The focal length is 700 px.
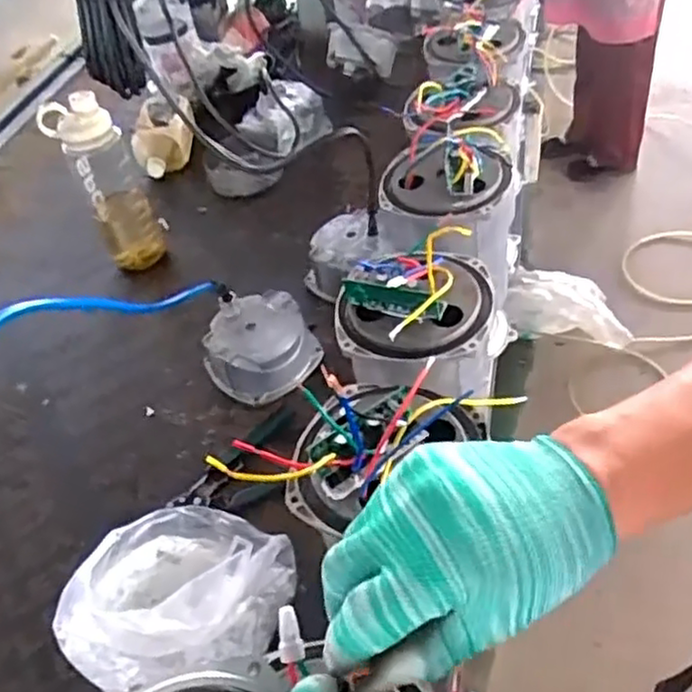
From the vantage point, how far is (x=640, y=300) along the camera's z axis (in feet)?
6.453

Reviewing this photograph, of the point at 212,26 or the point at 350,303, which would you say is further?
the point at 212,26

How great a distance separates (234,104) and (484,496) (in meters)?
1.140

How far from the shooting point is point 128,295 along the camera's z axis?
3.498 ft

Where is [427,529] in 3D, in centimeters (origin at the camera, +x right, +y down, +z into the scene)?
(3.4, 7.6, 28.4)

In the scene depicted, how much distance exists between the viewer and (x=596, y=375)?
1.866m

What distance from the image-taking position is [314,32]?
4.935ft

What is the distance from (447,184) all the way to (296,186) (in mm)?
529

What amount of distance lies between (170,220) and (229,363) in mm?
456

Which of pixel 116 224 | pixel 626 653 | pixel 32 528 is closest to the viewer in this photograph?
pixel 32 528

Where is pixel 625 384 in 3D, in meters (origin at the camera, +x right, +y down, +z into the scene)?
(0.751, 0.104, 1.852)

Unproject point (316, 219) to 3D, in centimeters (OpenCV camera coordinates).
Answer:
(-4.9, -21.4, 118.2)

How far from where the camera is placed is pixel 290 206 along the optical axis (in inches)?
46.34

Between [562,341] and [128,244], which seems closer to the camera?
[128,244]

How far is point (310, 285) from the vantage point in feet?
3.275

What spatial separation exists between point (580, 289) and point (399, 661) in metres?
1.643

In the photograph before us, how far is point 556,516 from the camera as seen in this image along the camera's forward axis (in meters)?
0.298

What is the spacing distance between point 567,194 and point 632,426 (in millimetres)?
2362

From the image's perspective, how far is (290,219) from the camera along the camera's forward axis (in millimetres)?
1175

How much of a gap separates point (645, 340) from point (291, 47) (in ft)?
3.850

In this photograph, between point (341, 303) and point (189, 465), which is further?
point (189, 465)

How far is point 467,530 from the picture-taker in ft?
0.919

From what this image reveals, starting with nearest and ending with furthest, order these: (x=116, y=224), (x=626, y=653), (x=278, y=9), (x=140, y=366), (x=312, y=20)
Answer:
(x=140, y=366)
(x=116, y=224)
(x=626, y=653)
(x=312, y=20)
(x=278, y=9)
